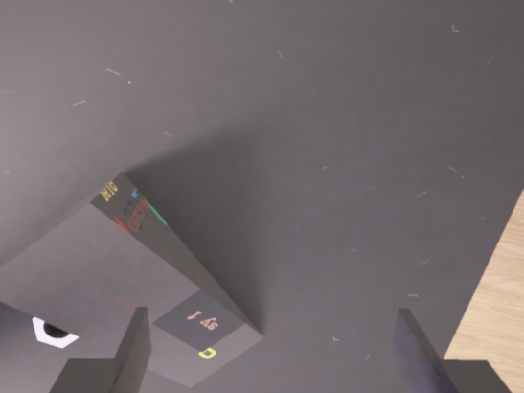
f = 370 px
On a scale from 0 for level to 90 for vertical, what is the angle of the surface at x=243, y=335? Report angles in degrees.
23

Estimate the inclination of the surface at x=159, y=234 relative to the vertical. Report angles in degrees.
0

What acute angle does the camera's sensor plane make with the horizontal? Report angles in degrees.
18

